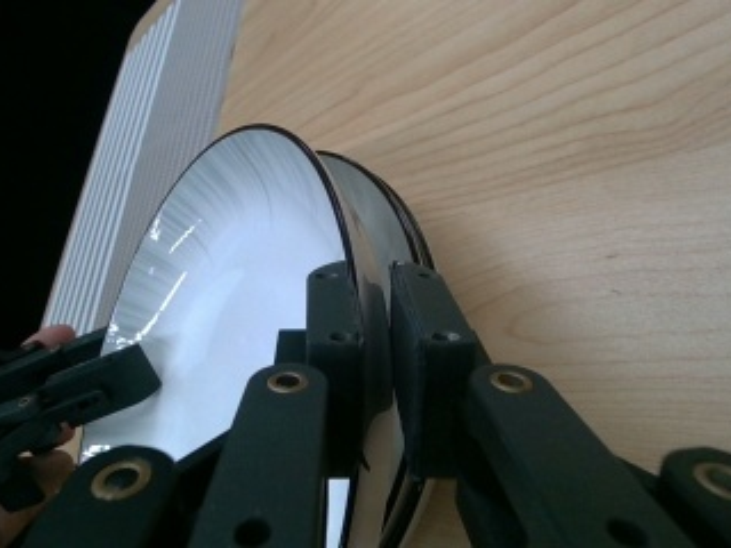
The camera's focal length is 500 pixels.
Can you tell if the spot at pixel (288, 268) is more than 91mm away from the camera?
Yes
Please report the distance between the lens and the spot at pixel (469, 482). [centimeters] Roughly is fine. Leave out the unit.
7
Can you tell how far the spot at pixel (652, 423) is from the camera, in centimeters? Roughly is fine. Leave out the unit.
12
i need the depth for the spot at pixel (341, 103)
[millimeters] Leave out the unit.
257
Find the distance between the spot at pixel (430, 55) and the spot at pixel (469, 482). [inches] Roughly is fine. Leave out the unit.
8
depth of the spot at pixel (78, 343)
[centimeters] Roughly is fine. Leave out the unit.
22
